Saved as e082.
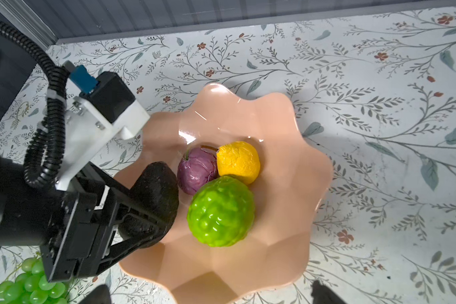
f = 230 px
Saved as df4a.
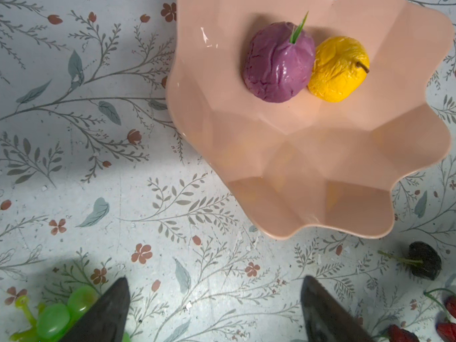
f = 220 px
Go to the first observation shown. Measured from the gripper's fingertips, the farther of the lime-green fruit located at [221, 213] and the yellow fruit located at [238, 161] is the yellow fruit.
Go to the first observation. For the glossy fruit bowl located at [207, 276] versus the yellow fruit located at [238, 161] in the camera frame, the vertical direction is down.
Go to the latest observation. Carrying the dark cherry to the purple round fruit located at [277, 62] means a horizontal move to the left in the frame.
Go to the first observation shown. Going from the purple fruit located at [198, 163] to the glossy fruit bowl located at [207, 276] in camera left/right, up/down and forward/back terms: 1 cm right, 11 cm down and 3 cm back.
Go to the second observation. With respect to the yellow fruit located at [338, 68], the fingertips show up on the left side of the frame.
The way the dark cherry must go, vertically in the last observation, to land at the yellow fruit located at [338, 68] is up.
